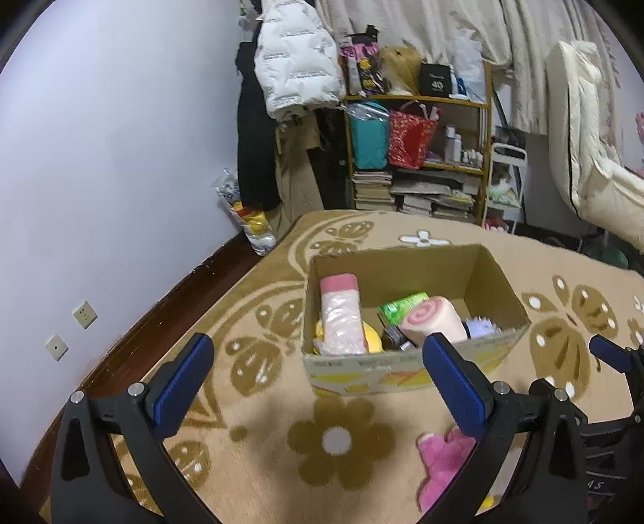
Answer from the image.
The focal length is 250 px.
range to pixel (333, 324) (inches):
11.0
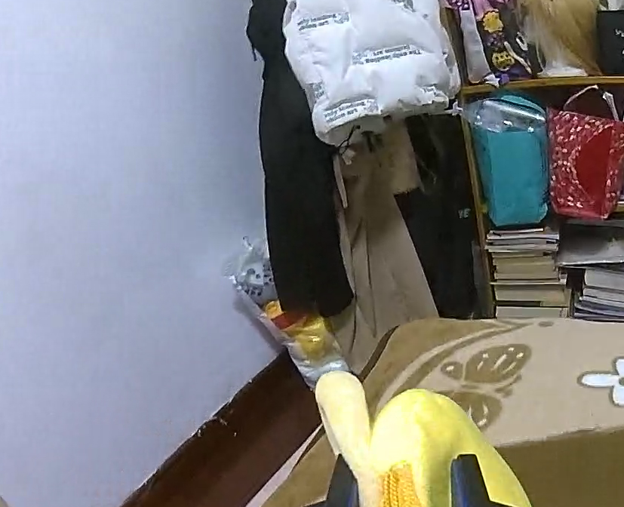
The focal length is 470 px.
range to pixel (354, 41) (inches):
33.8
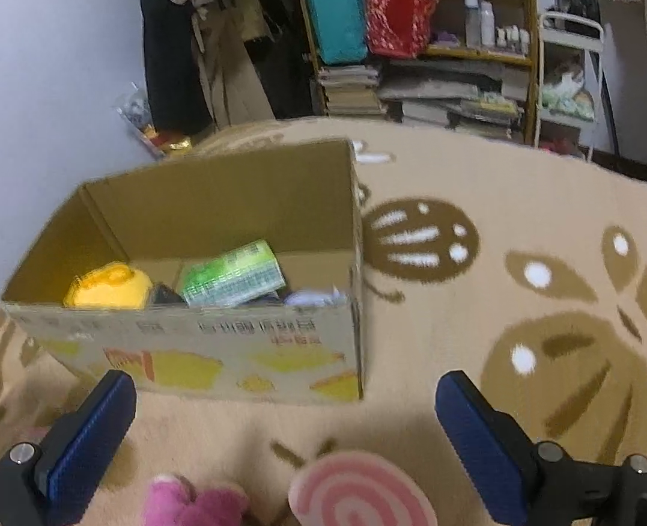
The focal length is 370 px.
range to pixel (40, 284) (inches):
9.0
